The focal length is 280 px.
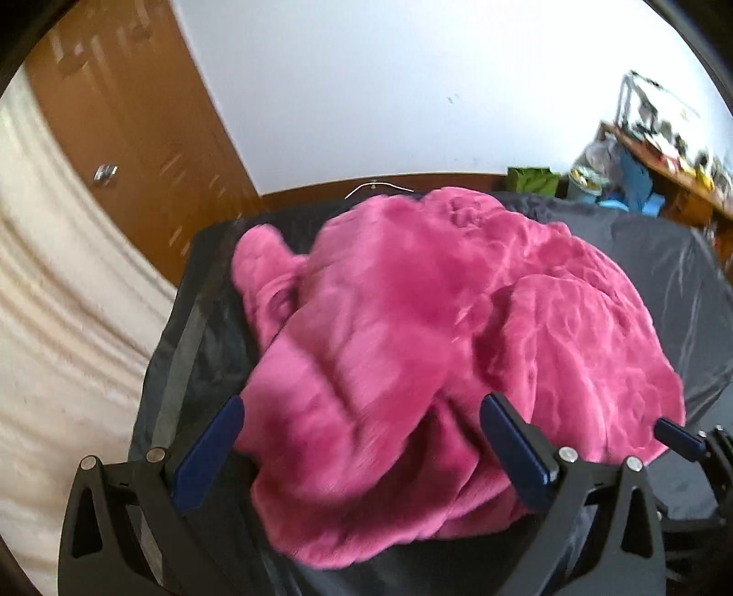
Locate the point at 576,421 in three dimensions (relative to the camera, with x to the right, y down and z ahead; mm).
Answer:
(145, 73, 142)

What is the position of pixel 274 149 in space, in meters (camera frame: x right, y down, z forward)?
(-0.472, -0.881, 1.276)

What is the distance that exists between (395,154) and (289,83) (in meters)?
0.648

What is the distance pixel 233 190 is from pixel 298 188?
0.373 m

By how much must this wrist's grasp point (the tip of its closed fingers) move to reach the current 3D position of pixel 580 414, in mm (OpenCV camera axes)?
(149, 34, 12)

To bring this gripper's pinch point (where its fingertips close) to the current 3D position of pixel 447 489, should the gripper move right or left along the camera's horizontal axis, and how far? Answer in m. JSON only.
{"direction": "right", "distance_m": 0.043}

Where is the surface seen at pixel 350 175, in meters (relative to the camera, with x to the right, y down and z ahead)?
(-0.067, -0.754, 1.415)

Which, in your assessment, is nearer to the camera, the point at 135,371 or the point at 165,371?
the point at 165,371

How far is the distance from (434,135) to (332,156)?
540 mm

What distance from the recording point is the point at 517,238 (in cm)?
25.3

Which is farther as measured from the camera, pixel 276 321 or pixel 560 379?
pixel 276 321

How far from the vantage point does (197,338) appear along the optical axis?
344 millimetres

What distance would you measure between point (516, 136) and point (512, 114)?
13.3 cm

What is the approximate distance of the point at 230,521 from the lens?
0.206 m

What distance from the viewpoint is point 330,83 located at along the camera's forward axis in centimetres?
94.6

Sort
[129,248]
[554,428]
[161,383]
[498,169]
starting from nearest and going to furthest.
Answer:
[554,428]
[161,383]
[129,248]
[498,169]

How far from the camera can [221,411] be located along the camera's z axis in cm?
9.1

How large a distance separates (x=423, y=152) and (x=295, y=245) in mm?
1198

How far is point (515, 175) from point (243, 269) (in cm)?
145.8

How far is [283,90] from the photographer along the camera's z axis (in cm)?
97.0

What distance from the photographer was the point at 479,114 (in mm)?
1000

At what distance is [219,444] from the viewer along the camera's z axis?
0.087 meters

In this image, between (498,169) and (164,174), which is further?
(498,169)

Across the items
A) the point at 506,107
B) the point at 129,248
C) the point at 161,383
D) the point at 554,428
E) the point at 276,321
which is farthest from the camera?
the point at 506,107

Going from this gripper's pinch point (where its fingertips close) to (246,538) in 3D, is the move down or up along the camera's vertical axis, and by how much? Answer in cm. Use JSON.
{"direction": "down", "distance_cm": 18.6}

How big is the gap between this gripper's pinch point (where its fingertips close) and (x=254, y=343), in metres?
0.226

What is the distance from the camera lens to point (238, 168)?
4.266 ft
